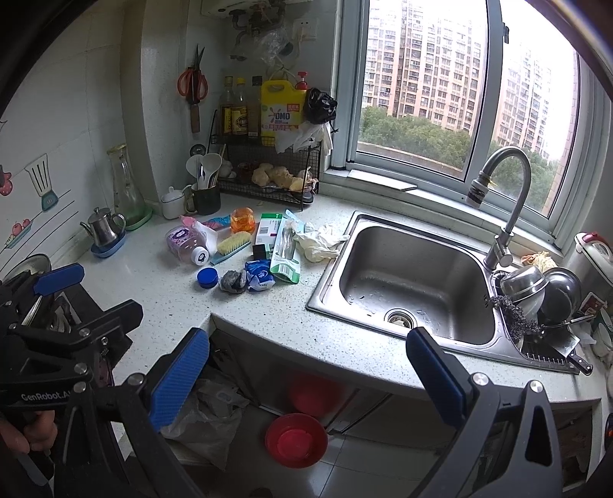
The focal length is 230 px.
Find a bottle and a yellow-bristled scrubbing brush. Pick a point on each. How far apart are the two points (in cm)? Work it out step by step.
Bottle: at (239, 108), depth ≈ 62.9 cm
Yellow-bristled scrubbing brush: at (239, 241), depth ≈ 53.1 cm
Difference in the image plane ≈ 46.2 cm
Depth difference = 62.9 − 53.1 = 9.8 cm
Distance = √(difference in the image plane² + depth difference²) = √(46.2² + 9.8²) = 47.2 cm
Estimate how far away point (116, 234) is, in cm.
51.4
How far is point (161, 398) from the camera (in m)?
0.061
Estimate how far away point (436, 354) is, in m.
0.082
